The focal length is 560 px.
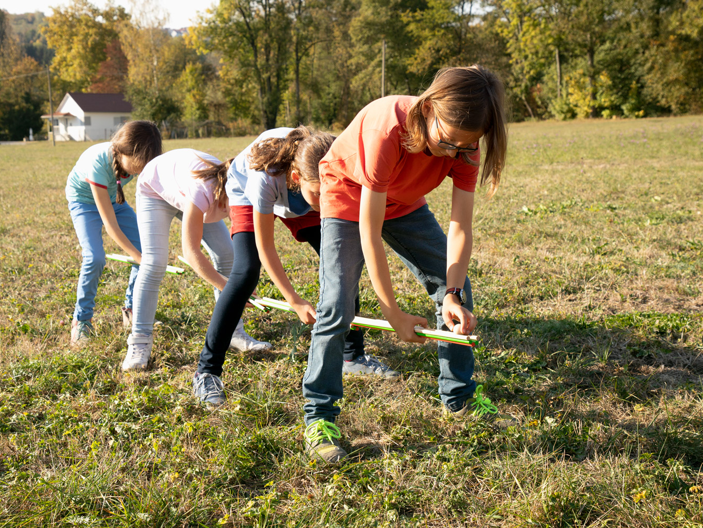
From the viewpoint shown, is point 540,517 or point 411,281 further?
point 411,281

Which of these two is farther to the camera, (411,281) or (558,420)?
(411,281)

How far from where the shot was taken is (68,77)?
190ft

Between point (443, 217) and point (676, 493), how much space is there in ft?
16.9

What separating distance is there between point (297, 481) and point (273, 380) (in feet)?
2.76

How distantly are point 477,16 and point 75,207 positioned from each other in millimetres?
45749

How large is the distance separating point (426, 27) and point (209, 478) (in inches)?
1750

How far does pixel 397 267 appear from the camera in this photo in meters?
4.94

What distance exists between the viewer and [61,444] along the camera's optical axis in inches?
97.6

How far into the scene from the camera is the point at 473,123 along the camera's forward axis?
2015 mm

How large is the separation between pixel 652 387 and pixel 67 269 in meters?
4.83

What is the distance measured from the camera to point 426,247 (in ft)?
8.52

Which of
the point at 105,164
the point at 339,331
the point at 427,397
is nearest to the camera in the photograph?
the point at 339,331

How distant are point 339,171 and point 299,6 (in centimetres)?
4072

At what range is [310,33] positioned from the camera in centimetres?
4111

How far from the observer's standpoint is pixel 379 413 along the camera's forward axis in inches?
107

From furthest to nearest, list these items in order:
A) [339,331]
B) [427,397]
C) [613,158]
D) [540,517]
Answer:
[613,158] → [427,397] → [339,331] → [540,517]

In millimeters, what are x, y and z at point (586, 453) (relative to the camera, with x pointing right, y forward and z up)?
(1003, 2413, -809)

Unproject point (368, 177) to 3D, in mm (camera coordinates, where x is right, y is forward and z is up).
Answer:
(64, 2140, 333)

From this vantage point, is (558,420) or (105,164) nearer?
(558,420)

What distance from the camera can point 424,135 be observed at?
6.95 ft

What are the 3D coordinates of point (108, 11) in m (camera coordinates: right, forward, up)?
(-26.15, 59.06, 27.13)

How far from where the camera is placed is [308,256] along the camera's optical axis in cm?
542
